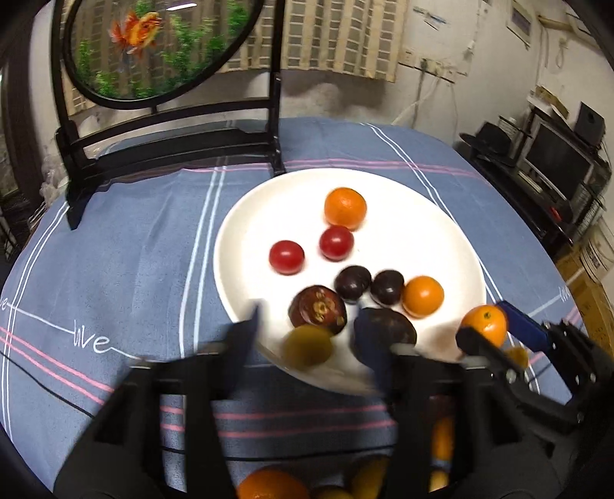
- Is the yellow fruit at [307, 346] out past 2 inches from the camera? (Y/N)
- Y
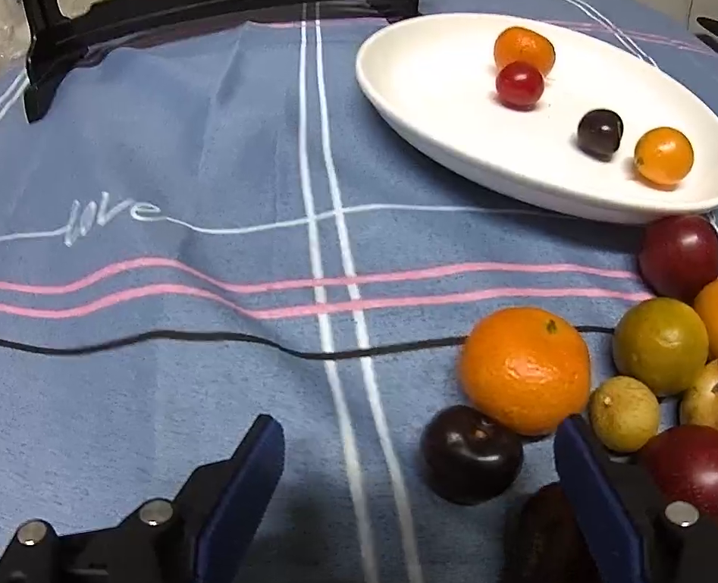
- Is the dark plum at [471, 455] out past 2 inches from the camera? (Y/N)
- Y
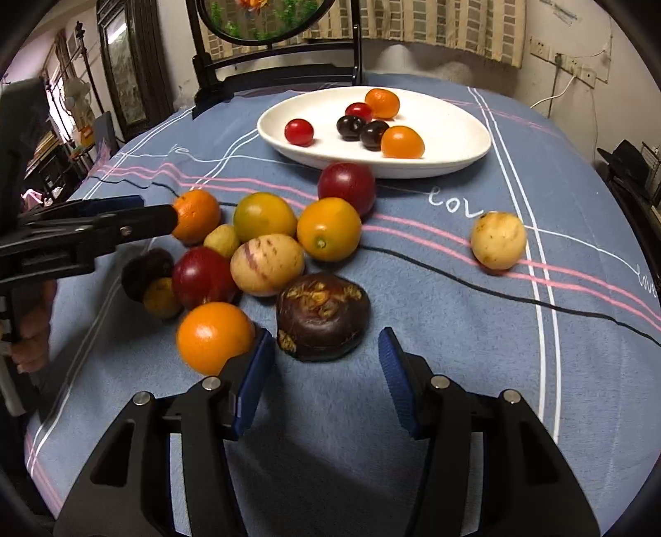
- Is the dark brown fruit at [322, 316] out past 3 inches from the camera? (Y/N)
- Y
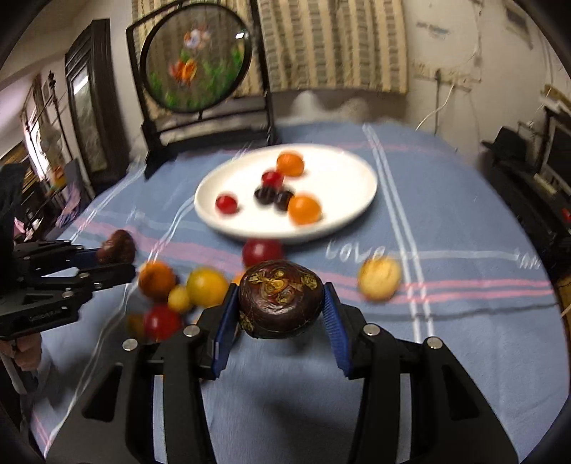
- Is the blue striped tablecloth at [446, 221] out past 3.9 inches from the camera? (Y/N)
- Y
